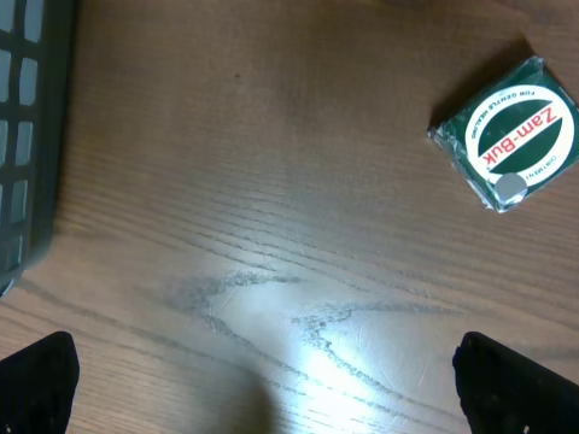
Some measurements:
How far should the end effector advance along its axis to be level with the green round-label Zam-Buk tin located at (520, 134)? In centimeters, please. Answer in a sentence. For the fingertips to be even with the green round-label Zam-Buk tin located at (520, 134), the arm must advance 14.3cm.
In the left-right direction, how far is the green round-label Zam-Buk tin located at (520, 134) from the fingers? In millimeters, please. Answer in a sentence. To be in line with the green round-label Zam-Buk tin located at (520, 134), the fingertips should slide 144mm right.
